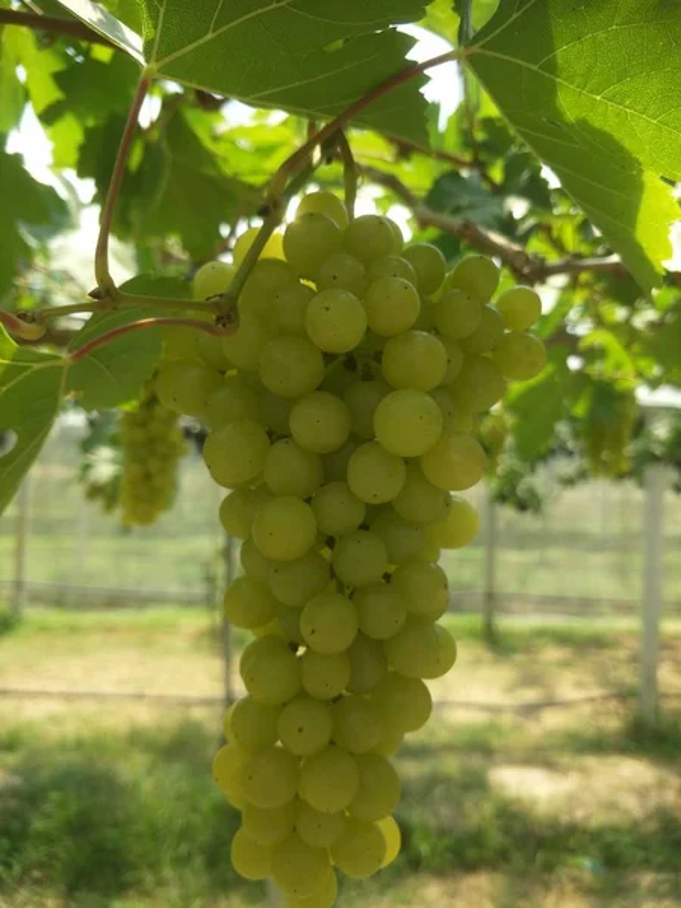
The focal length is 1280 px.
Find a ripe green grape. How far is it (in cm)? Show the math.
Position in the image: (329, 780)
Opposite edges: (318, 810), (341, 748)
Span in pixels = √((341 − 318)² + (810 − 748)²) = 66 px
Real span ≈ 1.8 cm
Distance from the camera = focal length × real span / span in pixels = 1280 × 1.8 / 66 = 34.9 cm
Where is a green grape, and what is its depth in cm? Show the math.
Position in the image: (421, 651)
Opposite edges: (386, 649), (456, 651)
Span in pixels = √((456 − 386)² + (651 − 649)²) = 70 px
Real span ≈ 2.0 cm
Distance from the camera = focal length × real span / span in pixels = 1280 × 2.0 / 70 = 36.6 cm
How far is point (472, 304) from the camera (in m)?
0.372
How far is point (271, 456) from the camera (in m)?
0.361
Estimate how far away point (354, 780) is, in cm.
35.7
